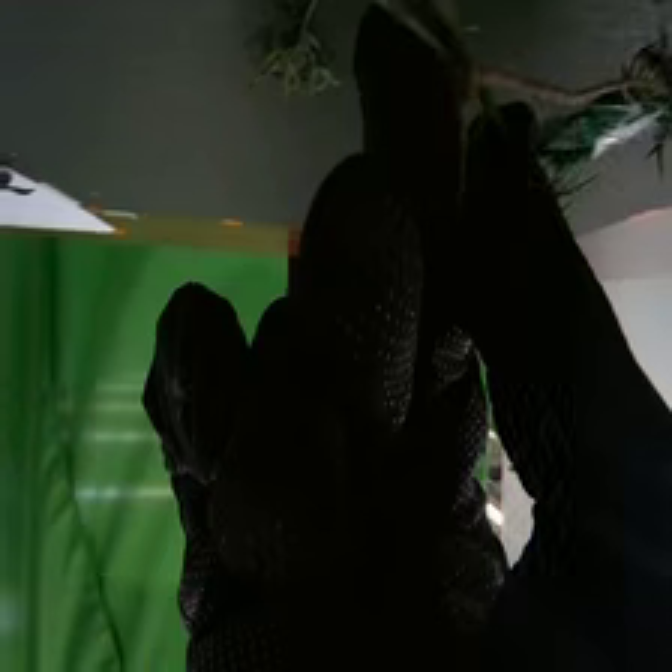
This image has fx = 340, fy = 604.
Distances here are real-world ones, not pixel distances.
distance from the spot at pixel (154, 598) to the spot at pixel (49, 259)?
73.6 cm
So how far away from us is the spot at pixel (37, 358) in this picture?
110.1 cm
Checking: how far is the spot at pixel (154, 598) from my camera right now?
119.7 cm
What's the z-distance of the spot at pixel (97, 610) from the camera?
116.3 cm
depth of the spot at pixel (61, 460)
111.9 cm
